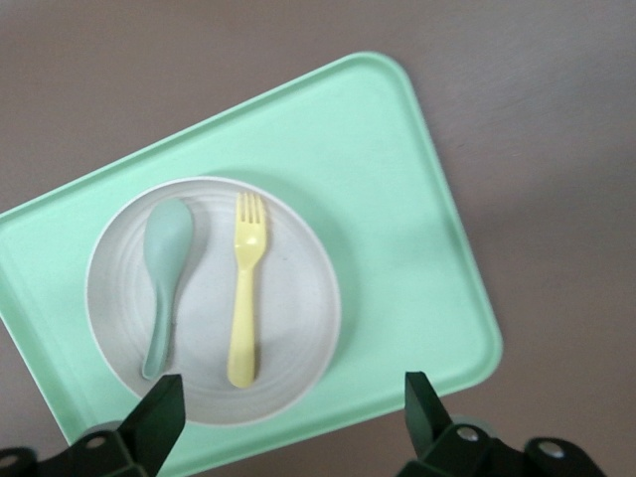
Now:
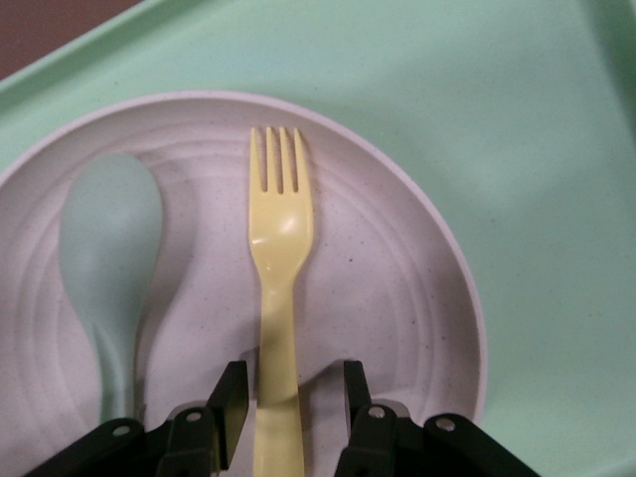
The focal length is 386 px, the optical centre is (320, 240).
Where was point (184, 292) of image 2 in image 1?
[200, 267]
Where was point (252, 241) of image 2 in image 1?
[235, 246]
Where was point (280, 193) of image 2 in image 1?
[250, 223]
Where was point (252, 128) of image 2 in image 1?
[238, 192]
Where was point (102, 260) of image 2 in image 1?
[164, 249]
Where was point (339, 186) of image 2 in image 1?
[280, 222]
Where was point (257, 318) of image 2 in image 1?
[235, 283]
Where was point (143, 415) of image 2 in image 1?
[175, 328]
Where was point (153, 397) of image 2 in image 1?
[180, 319]
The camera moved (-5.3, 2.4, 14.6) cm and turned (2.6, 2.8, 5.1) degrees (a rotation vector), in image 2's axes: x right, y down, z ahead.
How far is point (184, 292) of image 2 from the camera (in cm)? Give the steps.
In image 1: (200, 267)
Lens distortion: small
Without the rotation = (200, 267) rotated by (-2.6, -2.8, -5.1) degrees = (182, 297)
Disparity in y = 297 - 292 = 5 px, too small to triangulate
Depth by eye ≈ 15.6 cm
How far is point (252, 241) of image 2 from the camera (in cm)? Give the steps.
In image 1: (235, 246)
Lens distortion: small
Without the rotation = (235, 246) rotated by (-2.6, -2.8, -5.1) degrees = (216, 272)
Disparity in x = 216 - 252 = -36 px
Pixels from centre = 216 - 320 = -104 px
Depth = (focal length × move right - pixels from centre × move ahead) / disparity = (386 × (-5.3) - (-104) × 14.6) / (-36) = (-2045.8 - (-1518.4)) / (-36) = -527.4 / (-36) = 14.6 cm
